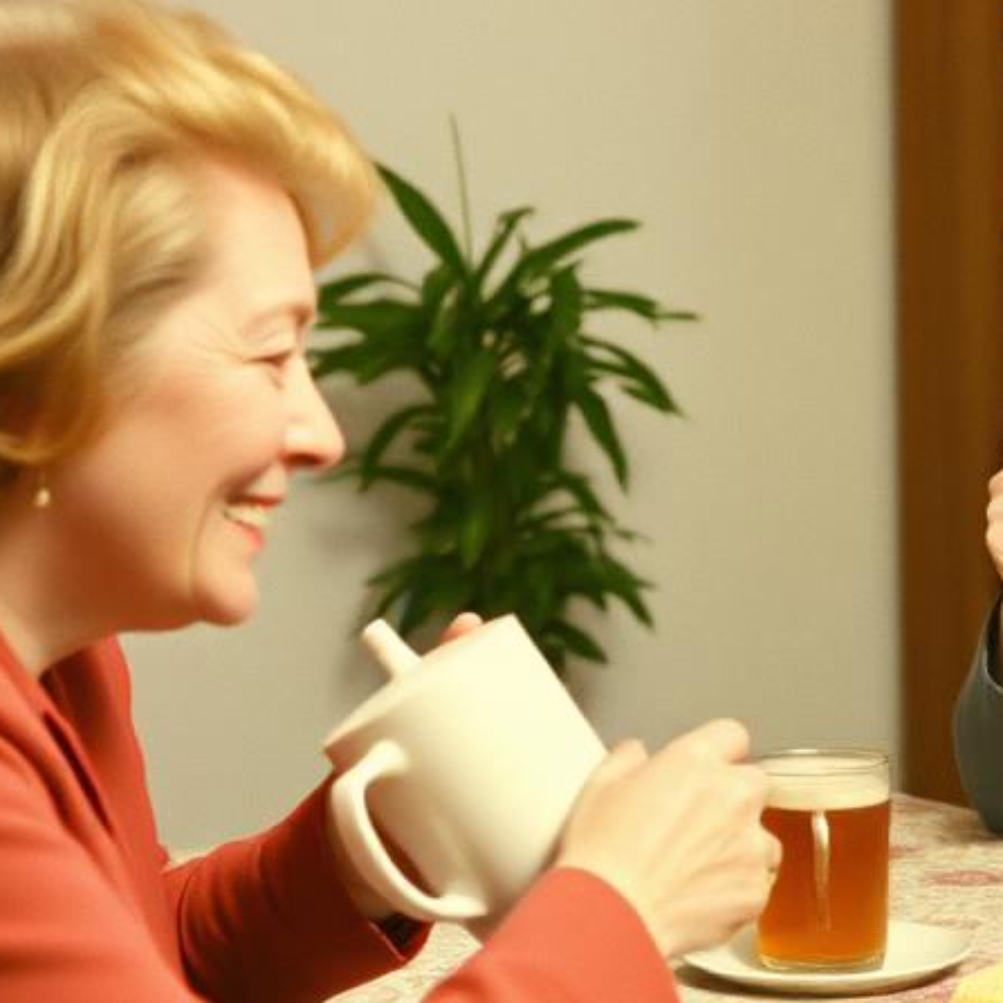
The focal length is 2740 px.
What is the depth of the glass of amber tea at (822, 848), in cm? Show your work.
Endpoints: (826, 751), (819, 974)
True size ≈ 12.1 cm
Size in pixels = √((826 - 819)² + (974 - 751)²) = 223 px
Depth = focal length × true size / size in pixels = 2740 × 12.1 / 223 = 148.7 cm
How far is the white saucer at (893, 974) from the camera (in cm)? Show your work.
Endpoints: (680, 972), (972, 943)
True size ≈ 16.2 cm
Size in pixels = √((972 - 680)² + (972 - 943)²) = 293 px
Depth = focal length × true size / size in pixels = 2740 × 16.2 / 293 = 151.5 cm
